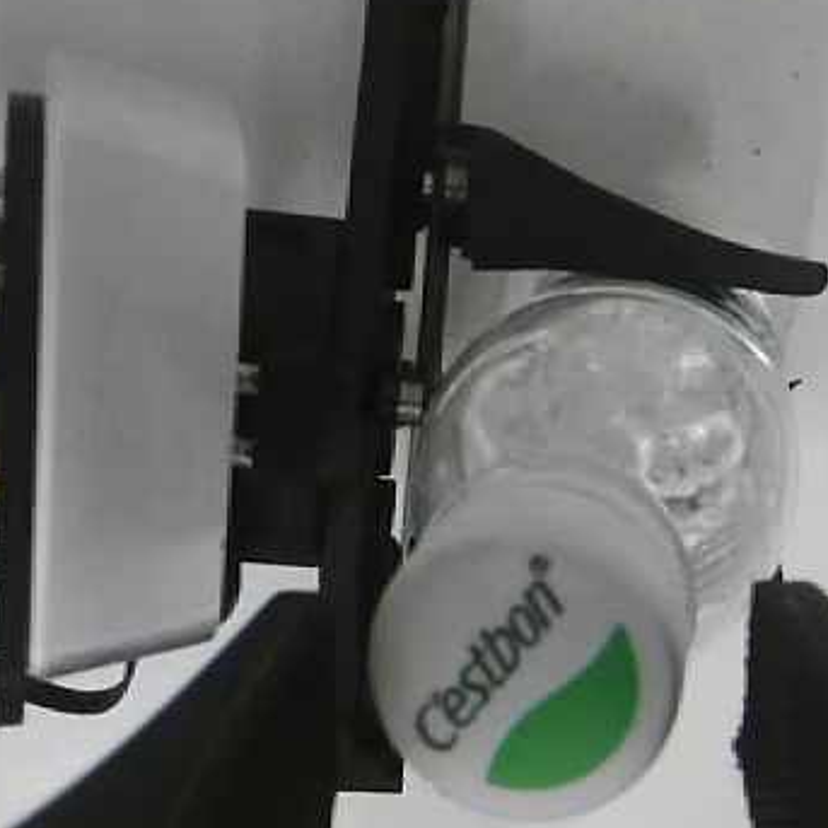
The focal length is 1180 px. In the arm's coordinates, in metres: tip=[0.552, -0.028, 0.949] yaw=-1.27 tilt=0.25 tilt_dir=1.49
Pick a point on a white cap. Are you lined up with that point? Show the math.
White cap: at (532, 679)
Spot straight below the gripper: (543, 672)
Error right in the image ≈ 0.001 m
Error up in the image ≈ 0.002 m
Image right, in the arm's axes = (cos(yaw), sin(yaw)) = (cos(-1.27), sin(-1.27)) = (0.296, -0.955)
Image up, in the arm's axes = (-sin(yaw), cos(yaw)) = (0.955, 0.296)
Move = error right × image right + error up × image up = 0.001 × (0.296, -0.955) + 0.002 × (0.955, 0.296) = (0.002, 0.000) m
New position = tip + move = (0.552, -0.028) + (0.002, 0.000) = (0.554, -0.028) m
Distance to move = √(0.002² + 0.000²) = 0.002 m
Lined up (within 0.02 m)? 0.002 < 0.02, so yes
